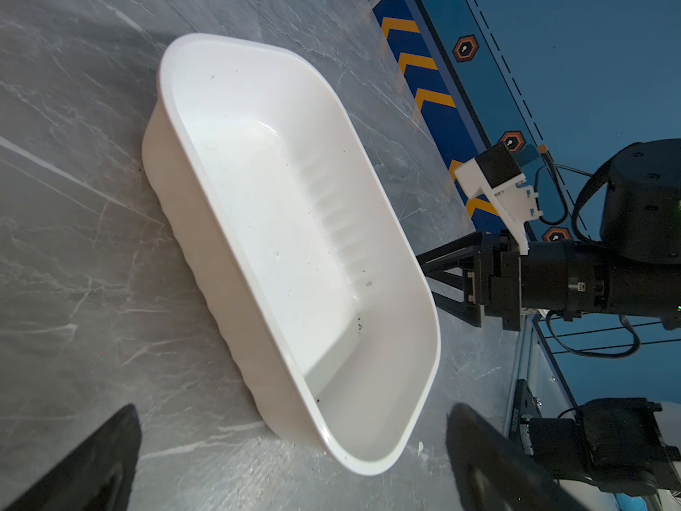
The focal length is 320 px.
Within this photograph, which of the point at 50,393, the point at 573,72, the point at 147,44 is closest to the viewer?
the point at 50,393

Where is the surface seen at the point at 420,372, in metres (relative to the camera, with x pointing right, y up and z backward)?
(0.057, -0.079, -0.246)

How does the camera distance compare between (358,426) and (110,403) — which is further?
(358,426)

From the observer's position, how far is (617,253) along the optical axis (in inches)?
10.69

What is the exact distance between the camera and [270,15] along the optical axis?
0.35m

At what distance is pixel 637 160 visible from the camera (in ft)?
0.81

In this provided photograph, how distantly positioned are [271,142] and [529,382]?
0.61 metres

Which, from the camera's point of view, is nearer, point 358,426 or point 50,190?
point 50,190

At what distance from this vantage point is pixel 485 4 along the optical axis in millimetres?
621

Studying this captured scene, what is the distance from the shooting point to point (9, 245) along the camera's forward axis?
0.12 meters

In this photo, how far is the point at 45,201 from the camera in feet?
0.45

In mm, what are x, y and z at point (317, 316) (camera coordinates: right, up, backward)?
(-20, -46, -258)

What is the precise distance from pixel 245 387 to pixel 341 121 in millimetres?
203

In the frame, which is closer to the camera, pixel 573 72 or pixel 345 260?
pixel 345 260

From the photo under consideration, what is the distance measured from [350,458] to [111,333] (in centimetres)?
12.9

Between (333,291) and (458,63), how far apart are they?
60.7cm

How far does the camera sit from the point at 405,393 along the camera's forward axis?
9.08 inches

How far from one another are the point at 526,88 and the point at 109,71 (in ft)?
2.28

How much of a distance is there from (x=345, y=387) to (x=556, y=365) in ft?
2.44

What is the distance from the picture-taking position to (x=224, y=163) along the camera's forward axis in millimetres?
226

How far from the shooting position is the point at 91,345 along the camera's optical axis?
137 mm

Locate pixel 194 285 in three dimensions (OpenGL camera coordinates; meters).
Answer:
(-0.090, -0.017, -0.185)

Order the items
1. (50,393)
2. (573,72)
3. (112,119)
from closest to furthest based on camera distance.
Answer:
(50,393) → (112,119) → (573,72)
